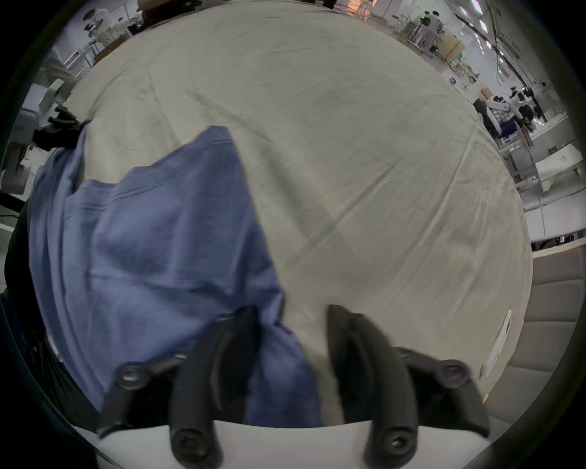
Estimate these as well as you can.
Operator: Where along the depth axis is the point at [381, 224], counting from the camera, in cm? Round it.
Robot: The z-distance from the camera to the point at [381, 224] is 11 centimeters.
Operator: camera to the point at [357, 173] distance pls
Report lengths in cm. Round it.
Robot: The point at [357, 173] has a depth from the camera of 11 centimeters.
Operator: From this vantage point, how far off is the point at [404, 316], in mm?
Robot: The point at [404, 316] lies at roughly 101 millimeters from the camera.
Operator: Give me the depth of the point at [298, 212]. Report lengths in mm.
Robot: Measured from the camera, the point at [298, 212] is 102 millimeters away.
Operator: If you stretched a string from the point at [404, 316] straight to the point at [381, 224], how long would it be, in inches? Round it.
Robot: Going straight from the point at [404, 316] to the point at [381, 224] covers 3 inches.
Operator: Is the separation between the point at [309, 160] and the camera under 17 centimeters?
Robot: yes
